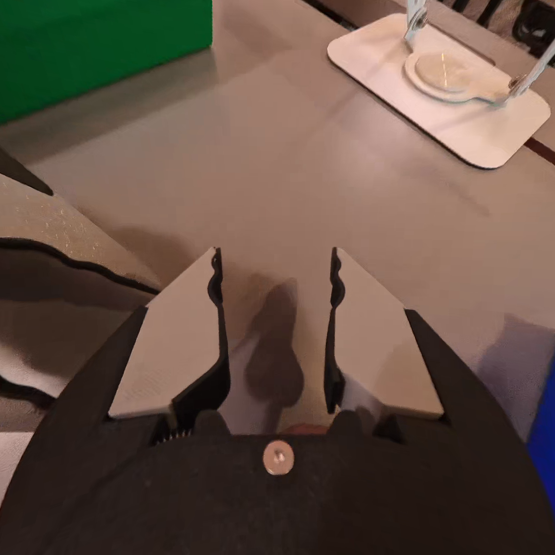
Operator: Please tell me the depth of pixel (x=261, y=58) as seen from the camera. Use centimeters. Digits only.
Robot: 28.0
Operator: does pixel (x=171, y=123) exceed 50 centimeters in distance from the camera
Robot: no
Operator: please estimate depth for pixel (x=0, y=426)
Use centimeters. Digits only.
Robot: 9.9
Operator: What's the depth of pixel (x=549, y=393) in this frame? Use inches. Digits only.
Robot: 6.8
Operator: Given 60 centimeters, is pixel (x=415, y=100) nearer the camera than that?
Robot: yes
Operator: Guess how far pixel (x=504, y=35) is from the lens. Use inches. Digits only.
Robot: 77.4
